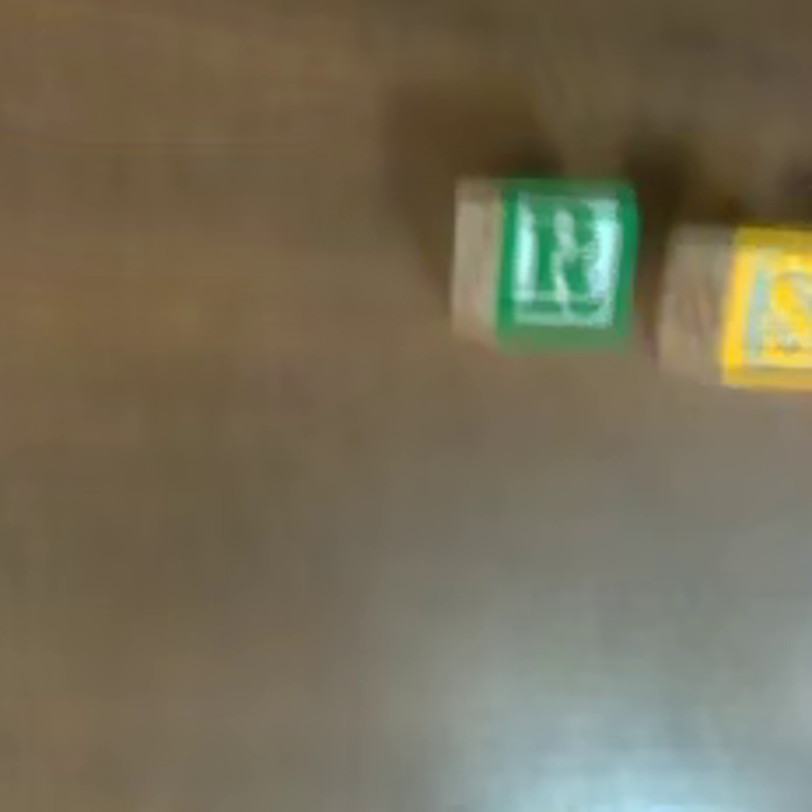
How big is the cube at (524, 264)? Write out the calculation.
Physical span: about 4.1 cm
Endpoints: (456, 264), (635, 264)
Span in pixels = 635 - 456 = 179 px
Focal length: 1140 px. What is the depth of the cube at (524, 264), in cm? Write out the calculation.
Distance from the camera = focal length * physical span / span in pixels = 1140 * 4.1 / 179 = 26.1 cm
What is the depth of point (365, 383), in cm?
27.9
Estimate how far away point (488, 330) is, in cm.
27.9
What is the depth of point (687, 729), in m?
0.323
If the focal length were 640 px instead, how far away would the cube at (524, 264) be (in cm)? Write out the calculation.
Distance from the camera = focal length * physical span / span in pixels = 640 * 4.1 / 179 = 14.7 cm
